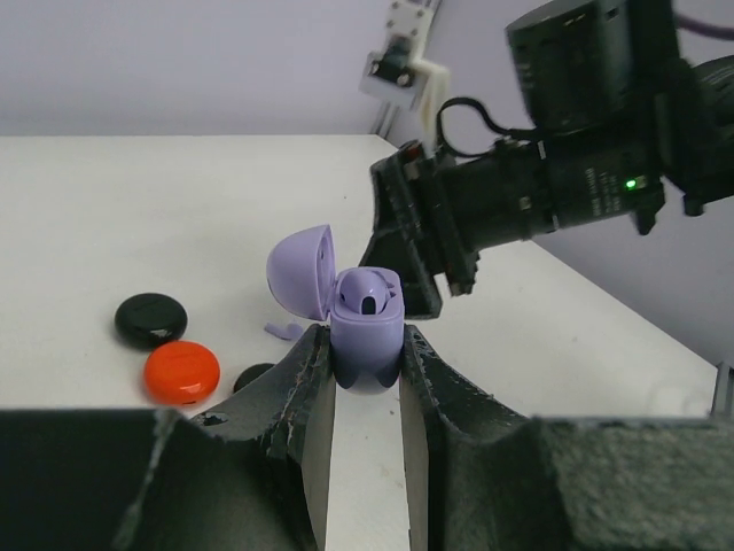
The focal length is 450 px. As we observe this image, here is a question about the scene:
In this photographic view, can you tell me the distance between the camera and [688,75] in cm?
21.0

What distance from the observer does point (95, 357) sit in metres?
0.303

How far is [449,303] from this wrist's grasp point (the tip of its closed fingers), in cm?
37.8

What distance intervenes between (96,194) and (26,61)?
16.0 centimetres

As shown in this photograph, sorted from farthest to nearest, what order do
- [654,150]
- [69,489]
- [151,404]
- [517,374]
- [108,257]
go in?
1. [517,374]
2. [108,257]
3. [151,404]
4. [654,150]
5. [69,489]

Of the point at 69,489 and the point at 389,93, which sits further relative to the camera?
the point at 389,93

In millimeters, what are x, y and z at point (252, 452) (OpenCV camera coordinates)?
(-12, 19, 48)

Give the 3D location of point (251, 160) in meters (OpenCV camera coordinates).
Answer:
(-0.160, -0.165, 0.620)

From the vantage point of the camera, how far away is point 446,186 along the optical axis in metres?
0.265

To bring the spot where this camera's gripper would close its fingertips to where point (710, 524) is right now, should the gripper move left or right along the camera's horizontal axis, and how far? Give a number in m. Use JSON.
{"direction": "right", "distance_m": 0.022}

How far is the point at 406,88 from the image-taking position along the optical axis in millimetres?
255

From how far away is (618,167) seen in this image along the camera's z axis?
0.235 meters

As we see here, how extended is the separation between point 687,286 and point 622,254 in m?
0.100

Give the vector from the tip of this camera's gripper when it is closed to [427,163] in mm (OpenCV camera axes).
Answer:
(33, -83, 102)

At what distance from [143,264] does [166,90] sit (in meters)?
0.301

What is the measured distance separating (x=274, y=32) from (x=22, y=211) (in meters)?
0.415

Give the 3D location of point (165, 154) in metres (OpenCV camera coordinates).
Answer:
(-0.248, -0.154, 0.549)

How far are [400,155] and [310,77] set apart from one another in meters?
0.548

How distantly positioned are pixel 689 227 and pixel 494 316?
36.4cm

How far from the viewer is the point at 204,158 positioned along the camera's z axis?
22.62 inches

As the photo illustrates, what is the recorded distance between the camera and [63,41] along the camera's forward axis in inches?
18.25

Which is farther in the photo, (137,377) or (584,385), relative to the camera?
(584,385)

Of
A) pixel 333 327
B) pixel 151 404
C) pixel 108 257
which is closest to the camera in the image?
pixel 333 327

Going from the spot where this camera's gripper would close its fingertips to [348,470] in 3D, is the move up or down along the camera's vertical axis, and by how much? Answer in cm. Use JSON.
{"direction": "down", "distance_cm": 11.1}

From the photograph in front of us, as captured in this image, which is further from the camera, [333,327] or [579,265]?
[579,265]

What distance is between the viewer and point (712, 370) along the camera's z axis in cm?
62.5

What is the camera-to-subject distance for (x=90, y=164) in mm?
475
